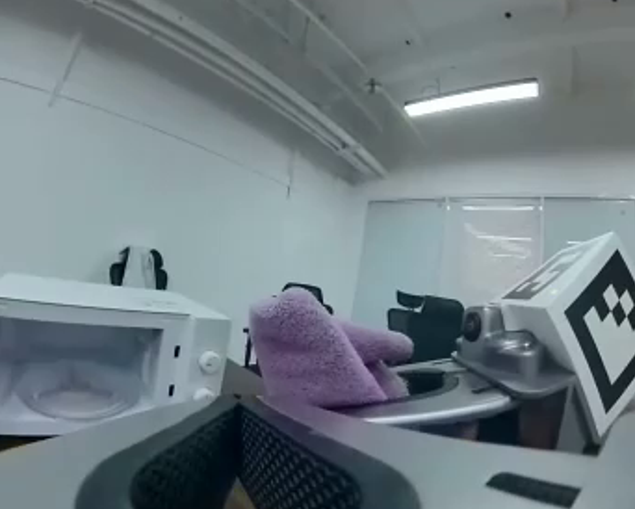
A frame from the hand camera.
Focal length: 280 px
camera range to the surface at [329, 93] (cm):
327.1
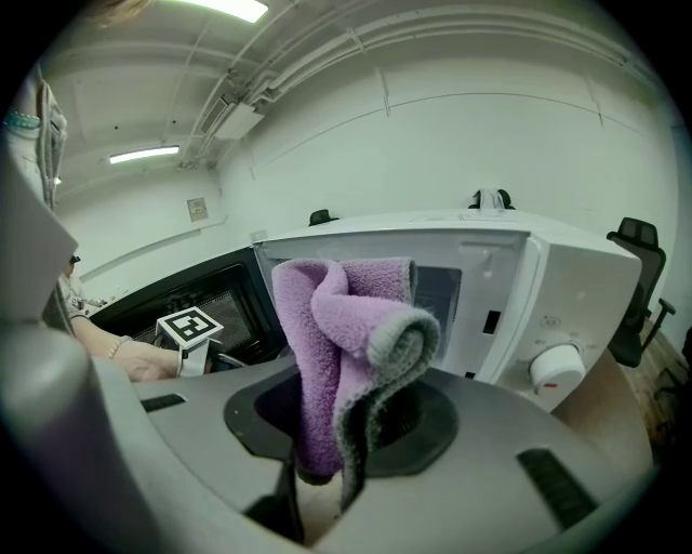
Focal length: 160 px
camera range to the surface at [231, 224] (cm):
354.6
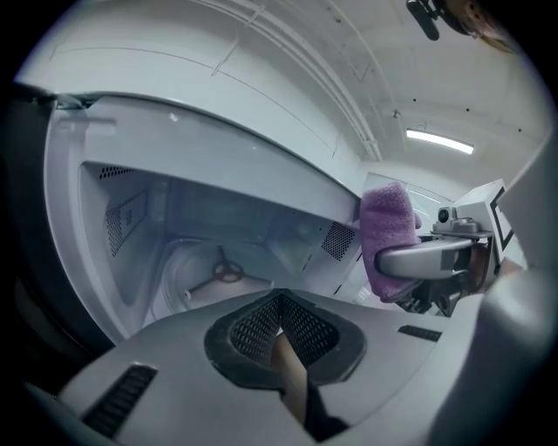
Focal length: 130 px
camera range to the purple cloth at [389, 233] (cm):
9.6
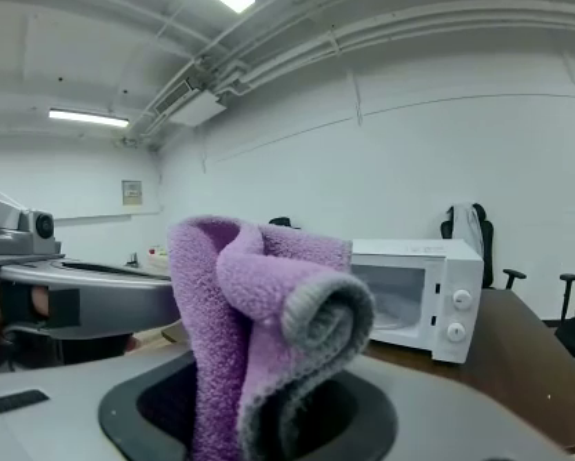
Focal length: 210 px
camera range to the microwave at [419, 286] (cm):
66.3
